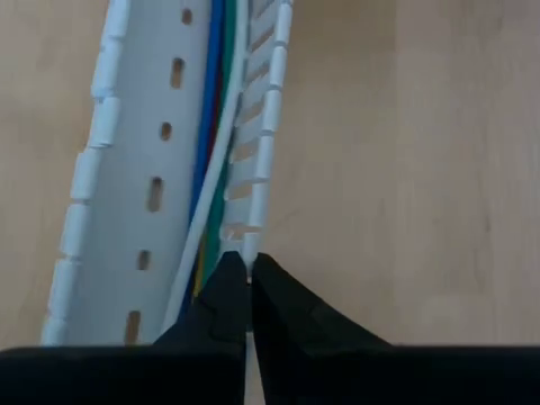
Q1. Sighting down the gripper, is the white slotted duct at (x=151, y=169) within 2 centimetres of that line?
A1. no

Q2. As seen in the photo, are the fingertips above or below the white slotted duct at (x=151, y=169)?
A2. The fingertips appear below the white slotted duct at (x=151, y=169) in the photo.

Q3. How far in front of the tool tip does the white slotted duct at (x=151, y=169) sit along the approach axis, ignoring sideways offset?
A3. The white slotted duct at (x=151, y=169): 3.8 centimetres.

